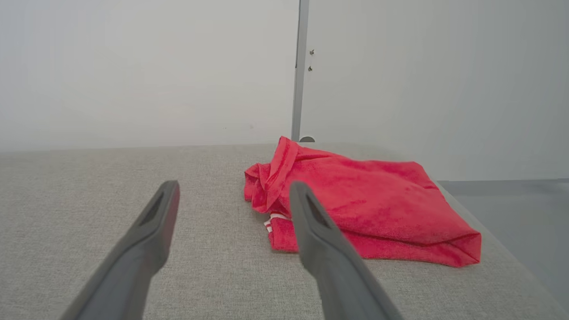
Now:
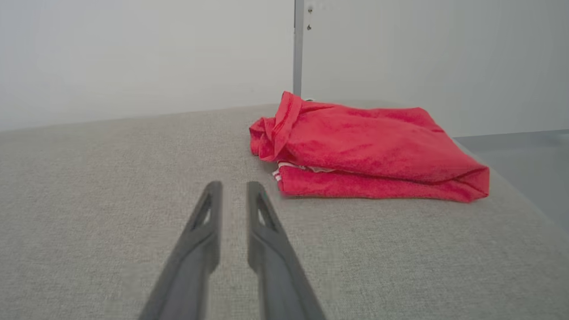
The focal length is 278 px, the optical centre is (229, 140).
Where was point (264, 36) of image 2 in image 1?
[265, 75]
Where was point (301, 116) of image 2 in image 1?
[297, 164]
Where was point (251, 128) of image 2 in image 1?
[246, 173]
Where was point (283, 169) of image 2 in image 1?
[275, 221]
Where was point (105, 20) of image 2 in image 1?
[112, 50]
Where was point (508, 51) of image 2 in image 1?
[504, 101]
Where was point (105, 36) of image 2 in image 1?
[110, 65]
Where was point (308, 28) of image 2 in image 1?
[309, 69]
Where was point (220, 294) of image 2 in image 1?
out of view
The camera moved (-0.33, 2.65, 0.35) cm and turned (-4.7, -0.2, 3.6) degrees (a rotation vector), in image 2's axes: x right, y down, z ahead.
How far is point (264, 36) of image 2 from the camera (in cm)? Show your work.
Same point in image 1: (265, 75)
Lens distortion: small
Corrected for the turn = (265, 75) rotated by (4.7, 0.2, -3.6) degrees = (262, 48)
Disparity in y = 48 - 36 = 12 px
Pixels from centre = 48 - 140 = -92 px
Depth = (focal length * move down - pixels from centre * move ahead) / disparity = (278 * 2.65 - (-92) * 0.35) / 12 = (736.7 - (-32.2)) / 12 = 768.9 / 12 = 64.1 cm
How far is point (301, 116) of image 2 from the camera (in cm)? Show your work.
Same point in image 1: (297, 164)
Lens distortion: small
Corrected for the turn = (297, 164) rotated by (4.7, 0.2, -3.6) degrees = (298, 137)
Disparity in y = 137 - 116 = 21 px
Pixels from centre = 137 - 140 = -3 px
Depth = (focal length * move down - pixels from centre * move ahead) / disparity = (278 * 2.65 - (-3) * 0.35) / 21 = (736.7 - (-1.05)) / 21 = 737.75 / 21 = 35.1 cm
